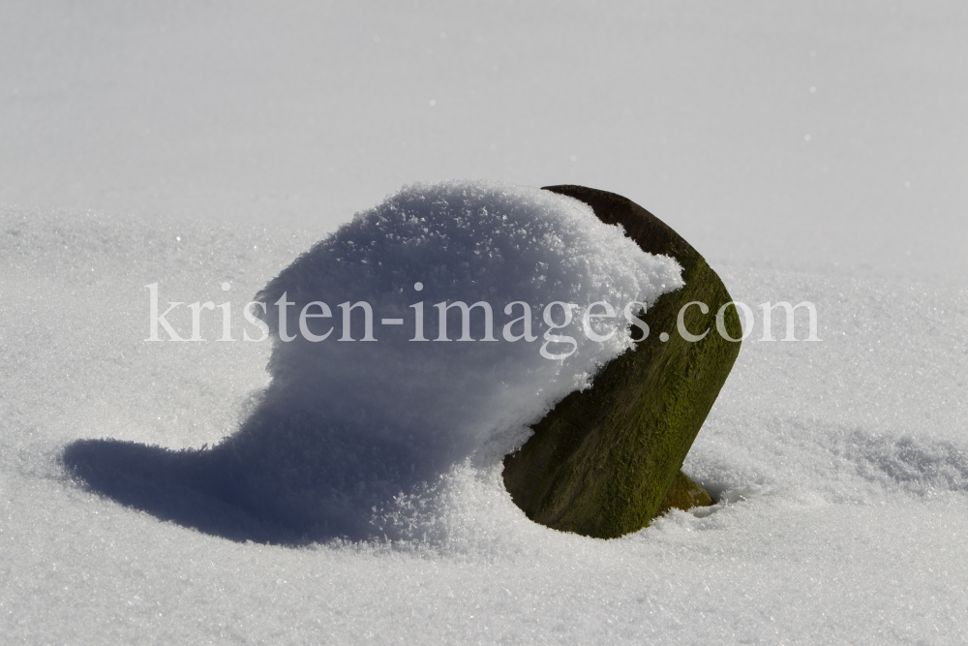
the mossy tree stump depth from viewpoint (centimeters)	78.0
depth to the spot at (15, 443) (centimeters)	73.7
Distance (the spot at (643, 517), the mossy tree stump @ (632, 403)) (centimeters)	8.1
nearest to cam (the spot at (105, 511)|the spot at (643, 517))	spot at (105, 511)
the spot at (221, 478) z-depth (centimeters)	75.5
